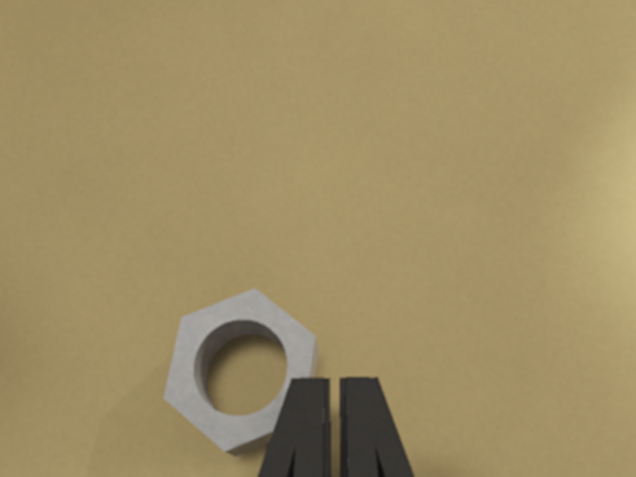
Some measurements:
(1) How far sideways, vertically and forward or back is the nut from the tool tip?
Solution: 1.5 centimeters to the left, 0.7 centimeters up and 0.9 centimeters forward.
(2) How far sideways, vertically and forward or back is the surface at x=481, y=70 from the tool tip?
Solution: 2.2 centimeters to the right, 3.1 centimeters up and 4.2 centimeters forward.
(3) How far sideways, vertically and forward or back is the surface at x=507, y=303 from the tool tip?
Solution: 2.2 centimeters to the right, 0.7 centimeters up and 1.7 centimeters forward.
